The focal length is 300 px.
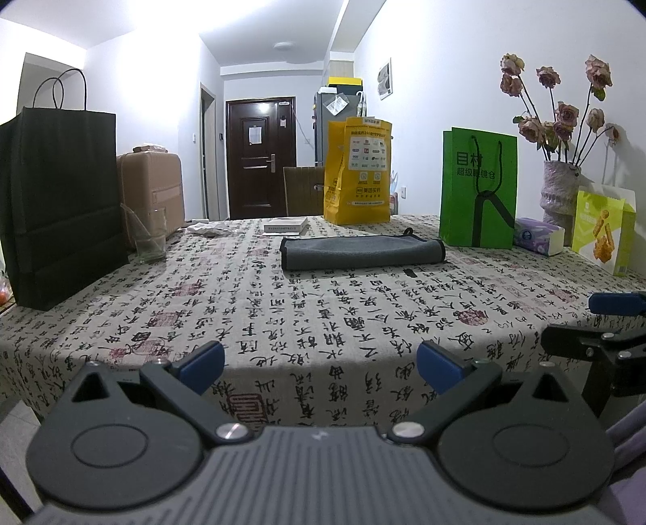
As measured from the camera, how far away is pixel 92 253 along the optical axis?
443 millimetres

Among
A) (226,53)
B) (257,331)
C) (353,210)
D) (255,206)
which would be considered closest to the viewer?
(257,331)

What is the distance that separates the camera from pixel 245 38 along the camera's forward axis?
3.015m

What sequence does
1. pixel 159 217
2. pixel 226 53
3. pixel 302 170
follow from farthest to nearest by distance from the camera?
pixel 226 53, pixel 302 170, pixel 159 217

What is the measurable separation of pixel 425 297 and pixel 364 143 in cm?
53.9

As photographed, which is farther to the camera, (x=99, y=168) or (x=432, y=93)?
(x=432, y=93)

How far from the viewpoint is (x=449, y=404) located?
0.066 meters

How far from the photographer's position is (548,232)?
557mm

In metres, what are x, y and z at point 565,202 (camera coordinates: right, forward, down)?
(0.686, 0.628, -0.189)

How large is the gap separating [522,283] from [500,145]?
0.338 meters

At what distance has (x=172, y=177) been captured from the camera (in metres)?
0.752

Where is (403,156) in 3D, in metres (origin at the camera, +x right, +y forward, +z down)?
(0.645, 2.186, -0.886)

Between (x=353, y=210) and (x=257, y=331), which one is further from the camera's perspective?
(x=353, y=210)

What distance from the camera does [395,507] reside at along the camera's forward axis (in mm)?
37

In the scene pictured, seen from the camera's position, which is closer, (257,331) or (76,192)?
(257,331)

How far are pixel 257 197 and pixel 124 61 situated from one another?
3.205 meters

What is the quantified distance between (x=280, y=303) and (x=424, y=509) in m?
0.359

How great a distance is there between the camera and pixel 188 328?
32.0 cm

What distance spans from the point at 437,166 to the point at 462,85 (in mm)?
556

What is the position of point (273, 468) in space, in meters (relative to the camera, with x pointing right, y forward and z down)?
(-0.009, 0.047, 0.037)

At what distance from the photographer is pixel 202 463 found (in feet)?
0.152

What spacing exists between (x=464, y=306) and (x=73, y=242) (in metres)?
0.624

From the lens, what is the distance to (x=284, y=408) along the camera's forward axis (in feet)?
0.880
